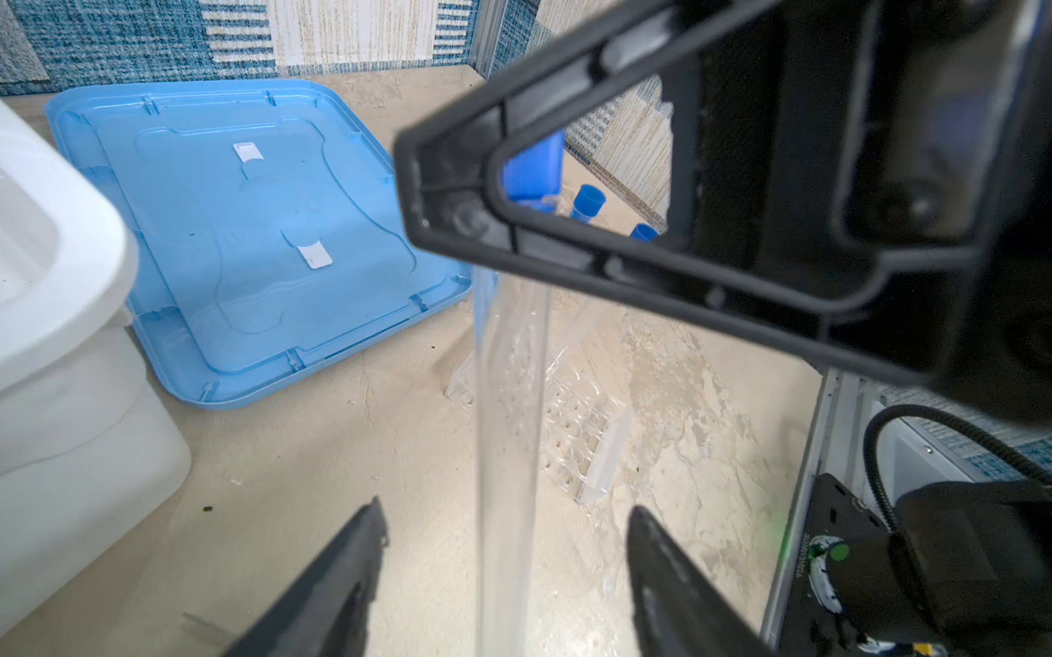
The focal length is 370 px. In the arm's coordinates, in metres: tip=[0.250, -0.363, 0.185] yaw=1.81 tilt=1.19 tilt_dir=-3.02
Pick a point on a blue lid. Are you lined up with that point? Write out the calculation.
Blue lid: at (243, 172)
Spot straight below the gripper: (417, 599)
Offset right in the picture ≈ -0.208 m
Offset up in the picture ≈ 0.301 m
Picture right, in the arm's axes = (cos(yaw), sin(yaw)) = (cos(1.81), sin(1.81)) = (-0.237, 0.972)
Picture up, in the arm's axes = (-sin(yaw), cos(yaw)) = (-0.972, -0.237)
Move = offset right × picture right + offset up × picture up = -0.208 × (-0.237, 0.972) + 0.301 × (-0.972, -0.237) = (-0.243, -0.274) m
Goal = tip + move = (0.250, -0.363) + (-0.243, -0.274) = (0.007, -0.637) m
Length of the move = √((-0.243)² + (-0.274)²) = 0.366 m
Lined up (within 0.02 m)? 0.366 ≥ 0.02, so no
